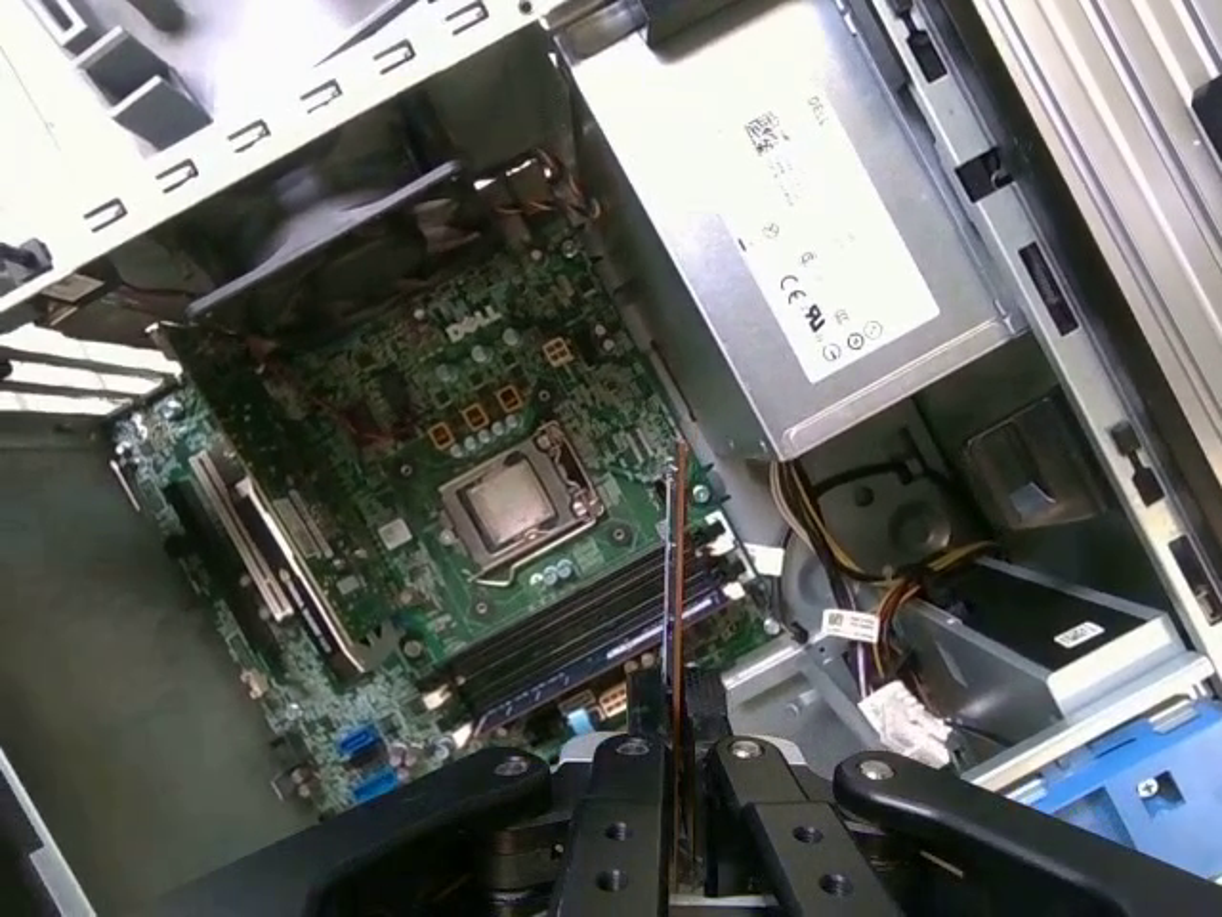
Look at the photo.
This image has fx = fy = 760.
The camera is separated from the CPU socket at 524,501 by 14 inches.
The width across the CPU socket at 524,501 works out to 3 inches.
